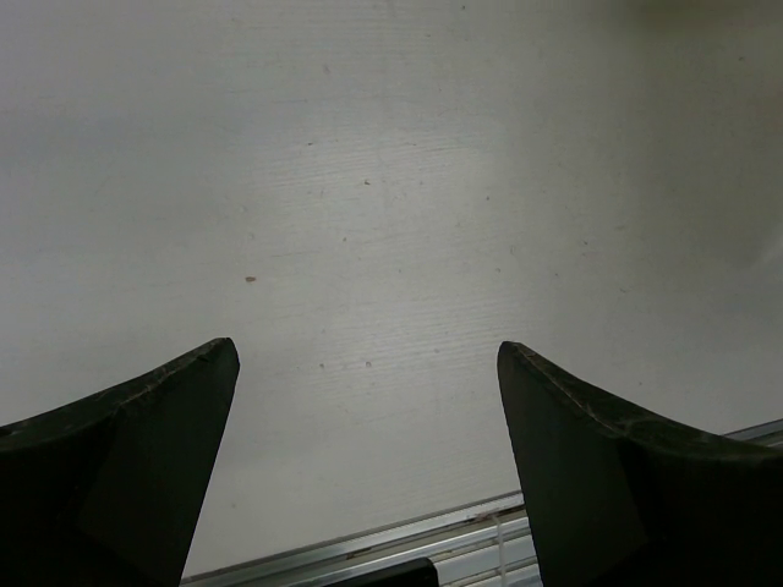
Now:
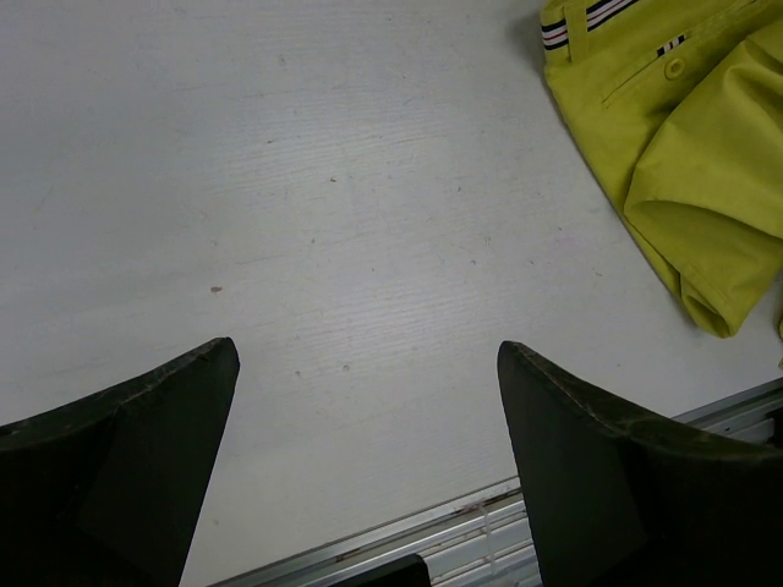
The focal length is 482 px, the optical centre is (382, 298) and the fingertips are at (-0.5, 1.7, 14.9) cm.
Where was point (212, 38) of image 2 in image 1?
[263, 46]
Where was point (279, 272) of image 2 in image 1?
[310, 266]
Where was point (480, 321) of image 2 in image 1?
[502, 328]
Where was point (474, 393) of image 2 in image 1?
[493, 399]
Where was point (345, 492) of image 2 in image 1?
[360, 488]
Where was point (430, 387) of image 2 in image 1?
[449, 389]
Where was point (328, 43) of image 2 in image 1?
[370, 55]
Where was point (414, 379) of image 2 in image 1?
[434, 381]
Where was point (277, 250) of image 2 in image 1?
[310, 246]
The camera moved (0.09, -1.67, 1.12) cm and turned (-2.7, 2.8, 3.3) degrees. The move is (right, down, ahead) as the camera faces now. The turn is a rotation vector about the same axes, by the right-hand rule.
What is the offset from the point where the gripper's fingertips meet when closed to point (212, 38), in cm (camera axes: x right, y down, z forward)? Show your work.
In image 1: (263, 46)
Lens distortion: small
With the camera's turn undone = (263, 46) rotated by (2.7, -2.8, -3.3) degrees = (219, 21)
Parallax in y = 21 − 38 = -17 px
Pixels from centre = 21 − 298 = -277 px
Depth = (focal length × move down − pixels from centre × move ahead) ÷ parallax = (482 × (-1.67) − (-277) × 1.12) ÷ (-17) = (-804.94 − (-310.24)) ÷ (-17) = -494.7 ÷ (-17) = 29.1 cm
Right of the camera ≈ -10.4 cm
Down from the camera ≈ -15.9 cm
Offset = (right, down, depth) − fingertips = (-10.4, -15.9, 29.1) − (-0.5, 1.7, 14.9) = (-9.9, -17.6, 14.2) cm
Would the fingertips close on that exact spot? no
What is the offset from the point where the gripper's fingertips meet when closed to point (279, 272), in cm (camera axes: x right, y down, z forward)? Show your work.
In image 1: (310, 266)
Lens distortion: small
With the camera's turn undone = (310, 266) rotated by (2.7, -2.8, -3.3) degrees = (283, 248)
Parallax in y = 248 − 272 = -24 px
Pixels from centre = 248 − 298 = -50 px
Depth = (focal length × move down − pixels from centre × move ahead) ÷ parallax = (482 × (-1.67) − (-50) × 1.12) ÷ (-24) = (-804.94 − (-56)) ÷ (-24) = -748.94 ÷ (-24) = 31.2 cm
Right of the camera = (x − centre x) × depth ÷ focal length = (279 − 382) × 31.2 ÷ 482 = -6.7 cm
Down from the camera = (y − centre y) × depth ÷ focal length = (272 − 298) × 31.2 ÷ 482 = -1.7 cm
Offset = (right, down, depth) − fingertips = (-6.7, -1.7, 31.2) − (-0.5, 1.7, 14.9) = (-6.2, -3.4, 16.3) cm
Would the fingertips close on that exact spot? no
